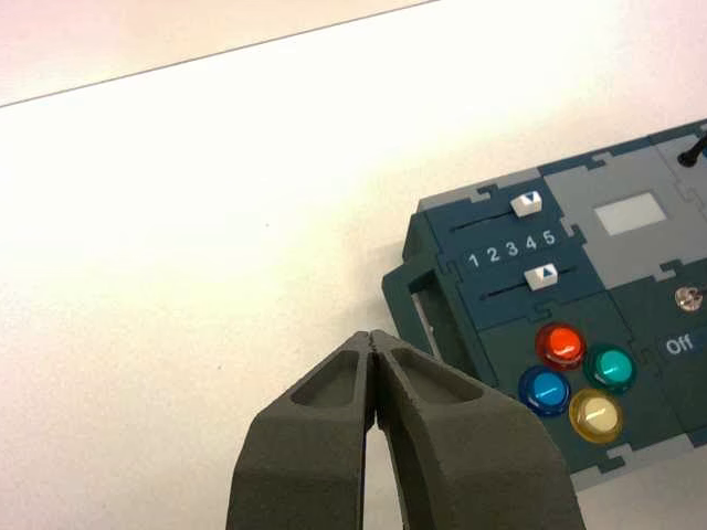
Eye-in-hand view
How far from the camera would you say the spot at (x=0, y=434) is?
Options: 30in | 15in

15in

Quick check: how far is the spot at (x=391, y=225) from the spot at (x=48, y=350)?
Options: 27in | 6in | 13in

13in

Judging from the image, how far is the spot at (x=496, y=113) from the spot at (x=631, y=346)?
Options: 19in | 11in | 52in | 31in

11in

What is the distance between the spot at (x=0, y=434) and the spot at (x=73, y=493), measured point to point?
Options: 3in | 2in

3in

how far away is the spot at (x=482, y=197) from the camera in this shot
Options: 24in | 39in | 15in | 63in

15in

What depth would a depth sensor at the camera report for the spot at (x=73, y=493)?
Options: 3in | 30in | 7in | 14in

14in

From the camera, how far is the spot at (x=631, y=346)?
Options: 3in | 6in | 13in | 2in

13in

